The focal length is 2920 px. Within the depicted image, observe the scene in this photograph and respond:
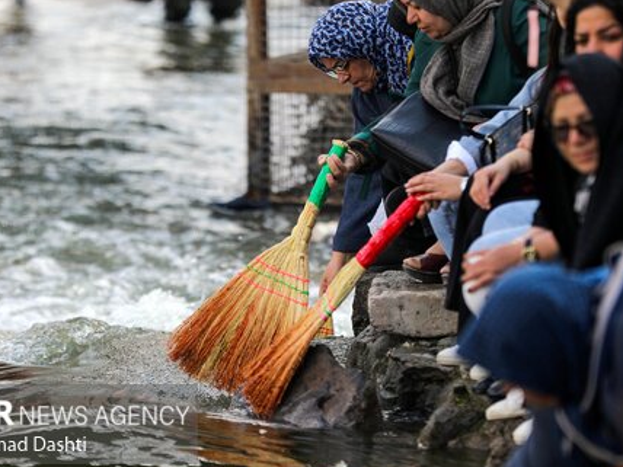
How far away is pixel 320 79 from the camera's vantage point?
1814 cm

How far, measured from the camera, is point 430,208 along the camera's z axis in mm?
9905

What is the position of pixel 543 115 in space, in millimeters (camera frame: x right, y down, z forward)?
(574, -291, 7223)

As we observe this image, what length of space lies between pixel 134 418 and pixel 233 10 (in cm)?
3278

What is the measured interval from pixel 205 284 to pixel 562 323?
36.6 feet

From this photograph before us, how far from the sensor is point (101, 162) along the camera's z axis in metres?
23.6

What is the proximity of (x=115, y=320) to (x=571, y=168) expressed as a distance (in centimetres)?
810

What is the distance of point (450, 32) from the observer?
1018 cm

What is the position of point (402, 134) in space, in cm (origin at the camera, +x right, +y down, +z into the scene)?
(32, -35, 1042)

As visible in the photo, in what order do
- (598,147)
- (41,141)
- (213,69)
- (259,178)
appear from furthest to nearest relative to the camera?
(213,69) → (41,141) → (259,178) → (598,147)

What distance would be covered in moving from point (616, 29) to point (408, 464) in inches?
75.9

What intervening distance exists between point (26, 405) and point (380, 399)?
1261mm

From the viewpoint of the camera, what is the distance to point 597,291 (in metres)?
5.67

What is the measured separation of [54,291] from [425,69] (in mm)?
6359

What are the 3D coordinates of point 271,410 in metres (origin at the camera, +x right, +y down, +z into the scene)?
(-0.14, 0.62, 10.23)

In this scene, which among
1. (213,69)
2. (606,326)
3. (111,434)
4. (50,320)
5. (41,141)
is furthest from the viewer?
(213,69)

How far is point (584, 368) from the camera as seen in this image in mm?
5701

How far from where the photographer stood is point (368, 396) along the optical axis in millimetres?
10068

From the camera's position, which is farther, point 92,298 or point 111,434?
point 92,298

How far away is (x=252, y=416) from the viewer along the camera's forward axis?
10.3 meters

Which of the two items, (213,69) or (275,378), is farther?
(213,69)

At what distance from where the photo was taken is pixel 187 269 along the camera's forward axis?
17415 mm

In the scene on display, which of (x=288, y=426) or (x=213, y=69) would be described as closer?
(x=288, y=426)
